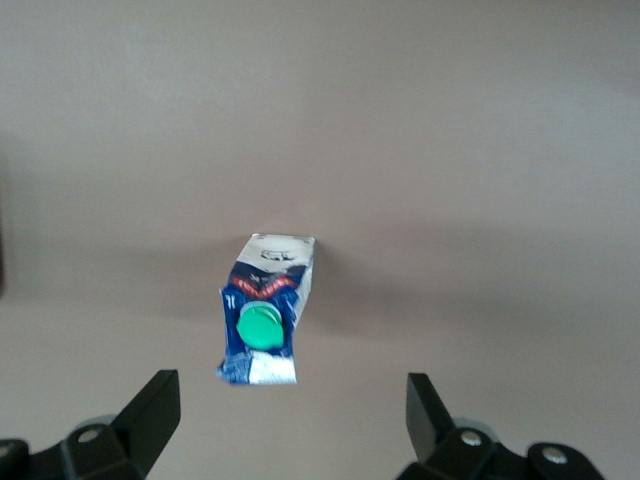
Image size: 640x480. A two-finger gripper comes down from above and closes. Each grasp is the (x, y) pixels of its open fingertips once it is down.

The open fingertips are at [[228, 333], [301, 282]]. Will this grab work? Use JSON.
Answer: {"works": false, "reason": "finger_hits_object"}

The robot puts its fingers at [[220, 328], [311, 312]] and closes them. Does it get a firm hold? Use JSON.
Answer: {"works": true}

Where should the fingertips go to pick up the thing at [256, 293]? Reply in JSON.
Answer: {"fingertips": [[220, 322], [311, 324]]}

